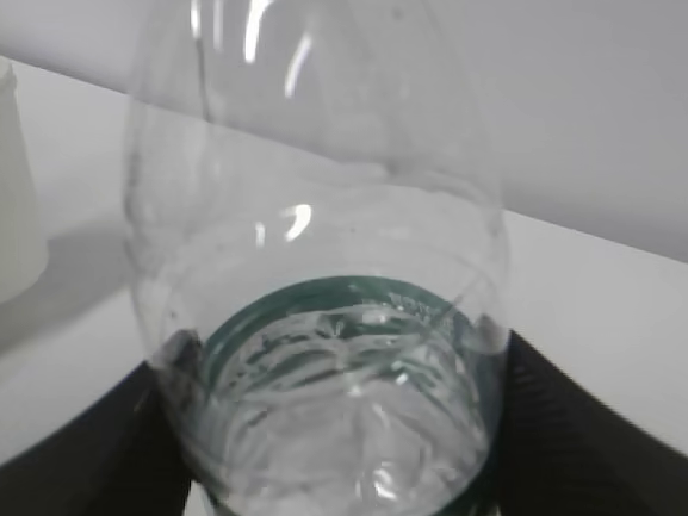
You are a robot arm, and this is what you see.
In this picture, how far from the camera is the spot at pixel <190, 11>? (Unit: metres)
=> 0.445 metres
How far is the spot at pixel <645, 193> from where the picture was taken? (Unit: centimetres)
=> 34.0 centimetres
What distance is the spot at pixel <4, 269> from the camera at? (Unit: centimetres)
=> 25.1 centimetres
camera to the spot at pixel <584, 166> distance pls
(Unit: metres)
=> 0.351 metres
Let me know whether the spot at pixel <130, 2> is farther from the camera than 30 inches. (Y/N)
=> N
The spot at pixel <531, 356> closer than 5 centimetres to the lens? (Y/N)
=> N
